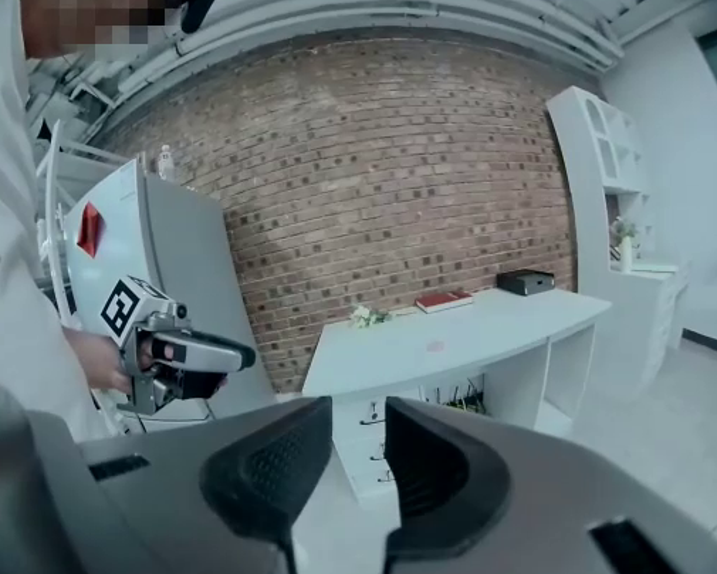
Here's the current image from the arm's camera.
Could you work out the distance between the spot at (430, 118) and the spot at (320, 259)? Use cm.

100.8

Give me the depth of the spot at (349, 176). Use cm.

103.9

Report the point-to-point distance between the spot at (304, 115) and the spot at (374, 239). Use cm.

78.5

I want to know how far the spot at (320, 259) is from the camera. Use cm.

109.9

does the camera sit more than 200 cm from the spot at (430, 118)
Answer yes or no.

No.

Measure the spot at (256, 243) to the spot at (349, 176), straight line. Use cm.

60.2

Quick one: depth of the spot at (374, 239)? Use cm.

109.3

